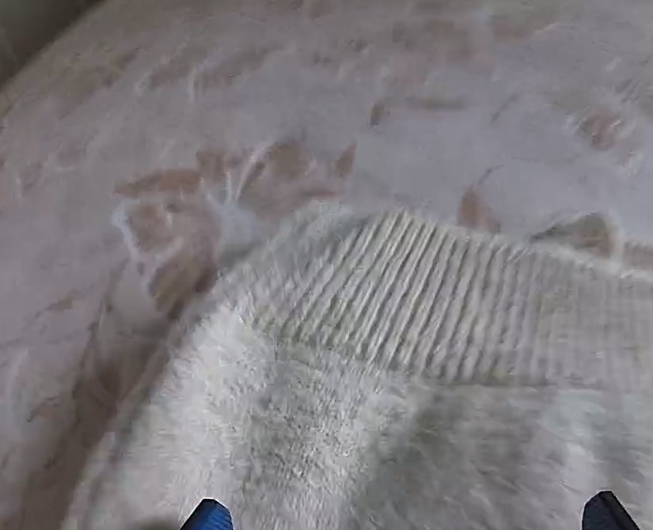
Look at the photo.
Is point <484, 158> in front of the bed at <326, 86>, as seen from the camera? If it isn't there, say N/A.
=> yes
